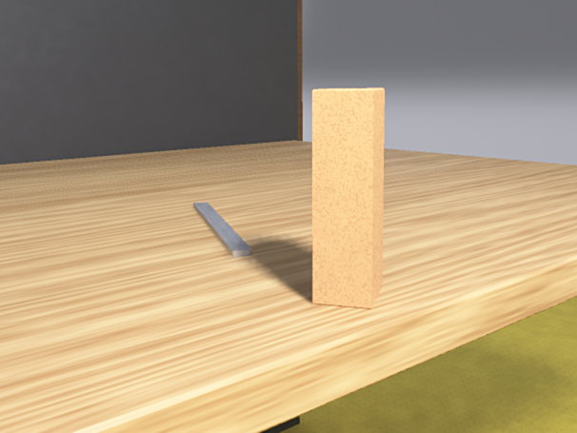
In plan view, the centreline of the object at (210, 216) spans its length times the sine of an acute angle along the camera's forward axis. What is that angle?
74°
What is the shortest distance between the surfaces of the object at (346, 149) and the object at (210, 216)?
8.3 cm
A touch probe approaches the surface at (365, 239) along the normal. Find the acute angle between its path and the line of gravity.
90°
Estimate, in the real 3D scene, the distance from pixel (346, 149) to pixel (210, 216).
26.3 cm
